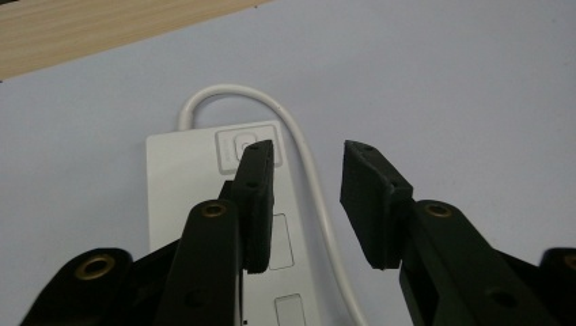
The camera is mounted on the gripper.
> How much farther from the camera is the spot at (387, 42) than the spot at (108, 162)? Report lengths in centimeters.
6.0 centimetres
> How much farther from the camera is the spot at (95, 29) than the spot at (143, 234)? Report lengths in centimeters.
6.6 centimetres
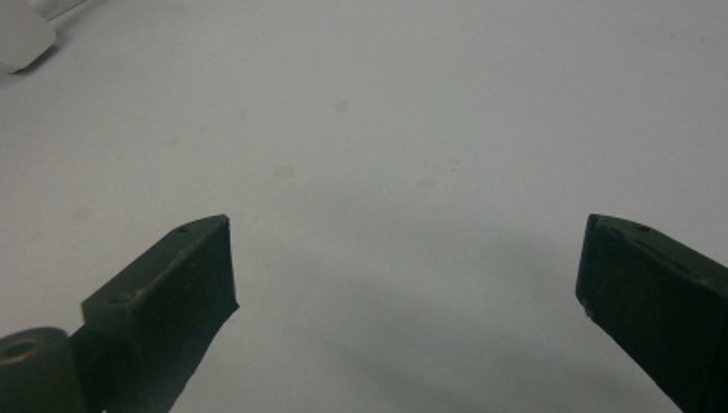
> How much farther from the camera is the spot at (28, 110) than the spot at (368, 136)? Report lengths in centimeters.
4.8 centimetres
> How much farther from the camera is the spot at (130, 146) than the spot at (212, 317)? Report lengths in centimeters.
10.9 centimetres
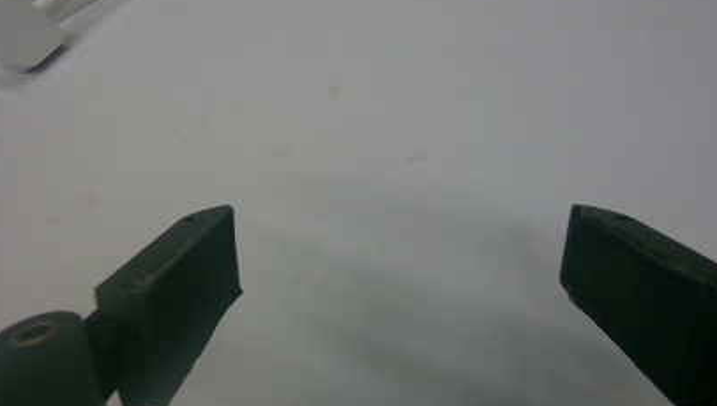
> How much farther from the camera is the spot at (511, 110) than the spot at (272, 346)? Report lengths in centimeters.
4.0 centimetres
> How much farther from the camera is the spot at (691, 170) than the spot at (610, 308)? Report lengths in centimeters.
5.4 centimetres
